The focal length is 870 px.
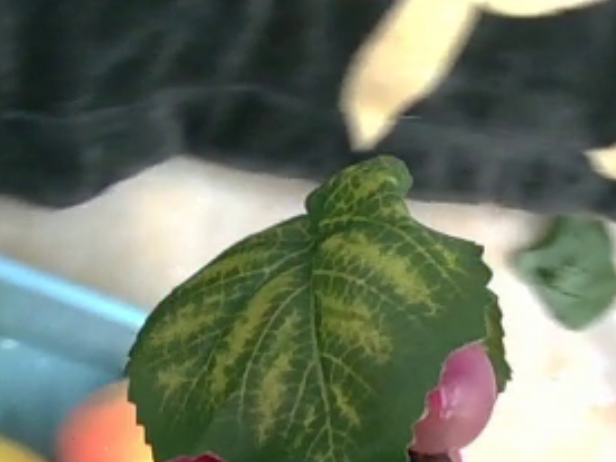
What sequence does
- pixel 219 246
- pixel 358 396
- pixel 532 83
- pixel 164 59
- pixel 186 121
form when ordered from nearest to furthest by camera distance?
1. pixel 358 396
2. pixel 164 59
3. pixel 186 121
4. pixel 532 83
5. pixel 219 246

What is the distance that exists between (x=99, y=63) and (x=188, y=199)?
123mm

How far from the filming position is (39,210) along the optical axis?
37.9 cm

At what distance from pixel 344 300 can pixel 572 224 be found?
408mm

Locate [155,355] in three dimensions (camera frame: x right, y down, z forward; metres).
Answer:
(-0.020, 0.016, 0.113)

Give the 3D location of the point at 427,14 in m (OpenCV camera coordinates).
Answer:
(0.044, -0.078, 0.325)

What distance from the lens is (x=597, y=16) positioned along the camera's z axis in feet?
1.16

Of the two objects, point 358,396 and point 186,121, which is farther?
point 186,121

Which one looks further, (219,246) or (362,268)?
(219,246)

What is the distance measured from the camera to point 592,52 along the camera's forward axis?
36.4 centimetres

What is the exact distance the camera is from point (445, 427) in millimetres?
110

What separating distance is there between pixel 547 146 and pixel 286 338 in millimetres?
323

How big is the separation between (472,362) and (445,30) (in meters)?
0.24

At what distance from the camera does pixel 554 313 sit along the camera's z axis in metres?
0.48

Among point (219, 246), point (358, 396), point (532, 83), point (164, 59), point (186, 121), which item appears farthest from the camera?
point (219, 246)

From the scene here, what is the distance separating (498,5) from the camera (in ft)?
1.10

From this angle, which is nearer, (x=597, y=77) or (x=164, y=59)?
(x=164, y=59)

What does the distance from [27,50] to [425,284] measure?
0.21 metres

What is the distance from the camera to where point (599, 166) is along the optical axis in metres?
0.42

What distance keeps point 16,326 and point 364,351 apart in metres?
0.26

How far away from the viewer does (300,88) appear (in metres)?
0.34

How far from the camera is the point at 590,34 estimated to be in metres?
0.36

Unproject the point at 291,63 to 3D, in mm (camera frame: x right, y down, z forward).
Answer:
(-5, -60, 327)
